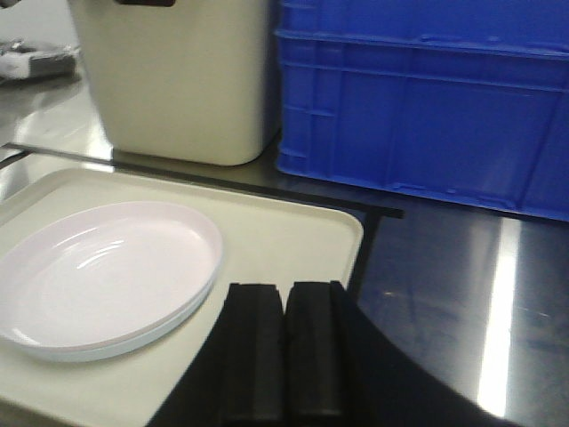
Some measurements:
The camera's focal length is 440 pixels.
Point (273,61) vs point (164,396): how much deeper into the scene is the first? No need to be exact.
~9 inches
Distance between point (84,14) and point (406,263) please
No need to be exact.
~17 inches
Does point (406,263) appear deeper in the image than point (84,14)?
no
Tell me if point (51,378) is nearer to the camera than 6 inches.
no
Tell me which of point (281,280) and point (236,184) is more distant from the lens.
point (236,184)
